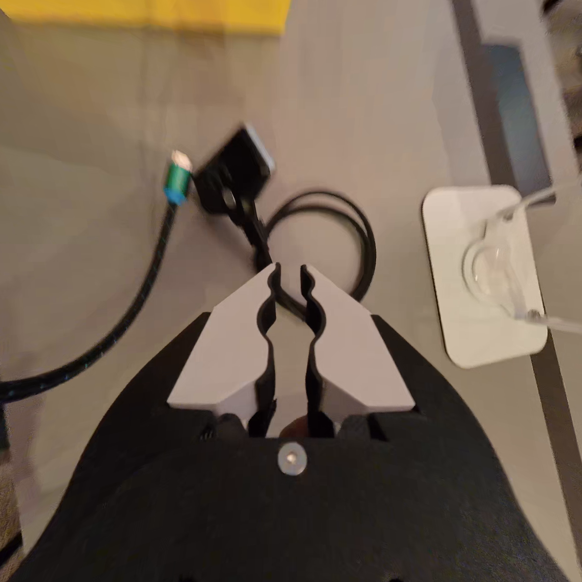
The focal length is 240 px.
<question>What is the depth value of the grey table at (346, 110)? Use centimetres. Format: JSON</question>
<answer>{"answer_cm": 30.0}</answer>
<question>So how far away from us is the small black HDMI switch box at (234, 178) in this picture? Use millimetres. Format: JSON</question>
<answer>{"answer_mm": 194}</answer>
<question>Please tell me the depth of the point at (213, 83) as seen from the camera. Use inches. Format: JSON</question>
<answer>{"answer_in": 10.4}</answer>
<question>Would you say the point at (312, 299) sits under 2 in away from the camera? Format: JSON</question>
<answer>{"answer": false}</answer>
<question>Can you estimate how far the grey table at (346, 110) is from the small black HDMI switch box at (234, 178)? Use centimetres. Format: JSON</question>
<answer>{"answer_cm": 20.3}</answer>
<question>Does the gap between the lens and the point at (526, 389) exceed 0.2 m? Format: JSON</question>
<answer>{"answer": true}</answer>
